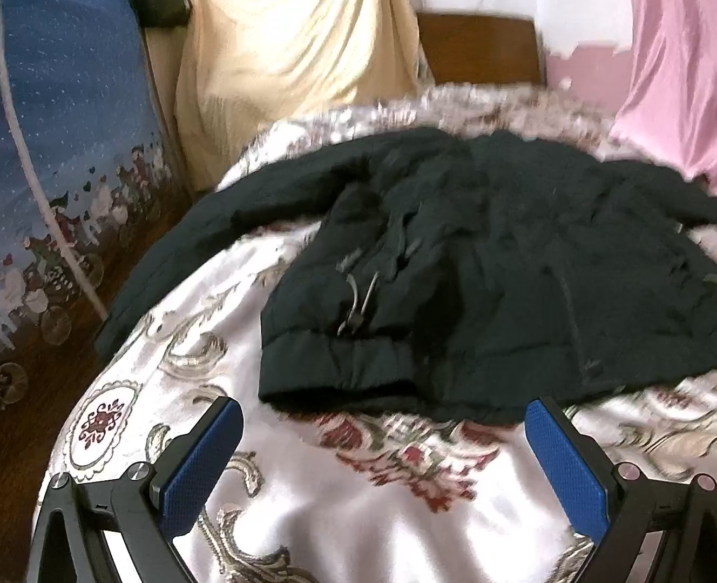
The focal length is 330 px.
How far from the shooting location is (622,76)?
84.1 cm

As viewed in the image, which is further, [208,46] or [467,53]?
[467,53]

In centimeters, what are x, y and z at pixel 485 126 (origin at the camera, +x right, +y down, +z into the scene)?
(36.4, -48.8, 83.3)

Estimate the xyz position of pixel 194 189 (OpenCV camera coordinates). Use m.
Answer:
(-0.757, -0.469, 1.339)

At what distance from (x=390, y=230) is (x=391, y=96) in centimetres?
141.1

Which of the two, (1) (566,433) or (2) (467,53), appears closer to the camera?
(1) (566,433)

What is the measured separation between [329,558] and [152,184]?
1.161 m

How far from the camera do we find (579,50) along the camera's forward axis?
3.486ft

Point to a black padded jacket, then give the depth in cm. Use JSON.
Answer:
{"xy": [488, 275], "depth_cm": 24.5}

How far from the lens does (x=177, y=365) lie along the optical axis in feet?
0.635

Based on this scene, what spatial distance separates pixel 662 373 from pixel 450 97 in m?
1.559

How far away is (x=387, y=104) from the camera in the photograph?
1282mm

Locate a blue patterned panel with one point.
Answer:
(29,155)

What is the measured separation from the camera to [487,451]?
5.93 inches

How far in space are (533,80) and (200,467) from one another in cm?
219.3

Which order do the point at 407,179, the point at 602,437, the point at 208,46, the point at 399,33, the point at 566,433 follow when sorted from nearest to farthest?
the point at 566,433, the point at 602,437, the point at 407,179, the point at 208,46, the point at 399,33

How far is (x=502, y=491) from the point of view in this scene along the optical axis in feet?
0.411

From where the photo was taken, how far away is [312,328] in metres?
0.200

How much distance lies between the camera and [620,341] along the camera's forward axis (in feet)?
0.575
